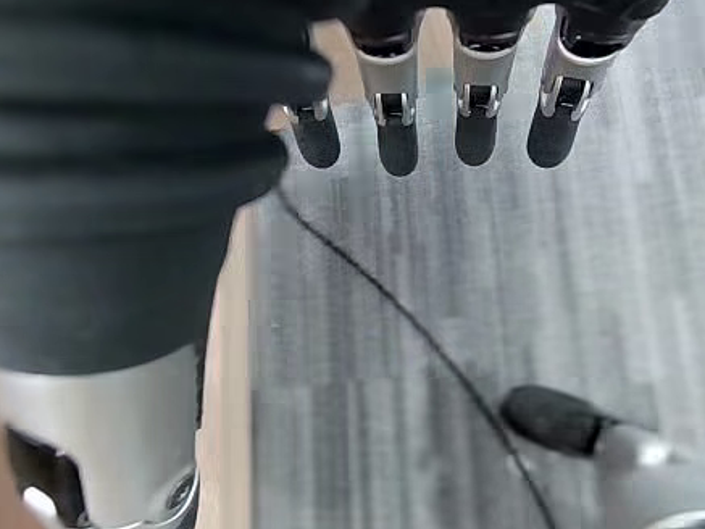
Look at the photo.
Prompt: Find the depth of the spot at pixel (341,420).
[1] 62.2 centimetres
[2] 38.4 centimetres
[3] 163.0 centimetres
[4] 100.7 centimetres
Response: 1

Prompt: Please tell me the depth of the spot at pixel (294,278) as seen from the camera.
[1] 24.0 centimetres
[2] 67.6 centimetres
[3] 14.3 centimetres
[4] 40.3 centimetres
Response: 2

Prompt: From the camera, how far is the spot at pixel (141,474)?
[1] 16.0 centimetres
[2] 3.9 centimetres
[3] 8.0 centimetres
[4] 2.0 centimetres
Response: 3

Prompt: How far from the spot at pixel (402,263) is the spot at pixel (294,278)?
[1] 26.3 centimetres
[2] 4.4 centimetres
[3] 8.0 centimetres
[4] 14.5 centimetres
Response: 4

Prompt: Give me the range from the camera to the spot at pixel (420,323).
[1] 138.6 centimetres
[2] 93.2 centimetres
[3] 42.1 centimetres
[4] 62.7 centimetres
Response: 4

Prompt: Estimate the camera's range to the spot at pixel (597,216).
[1] 94.4 centimetres
[2] 147.2 centimetres
[3] 38.8 centimetres
[4] 60.6 centimetres
Response: 4

Prompt: How far off is the spot at pixel (552,128) from whoever took this picture?
[1] 15.8 centimetres
[2] 8.4 centimetres
Response: 1

Prompt: what is distance of the spot at pixel (402,263) to the camera
[1] 64.7 centimetres
[2] 38.7 centimetres
Response: 1

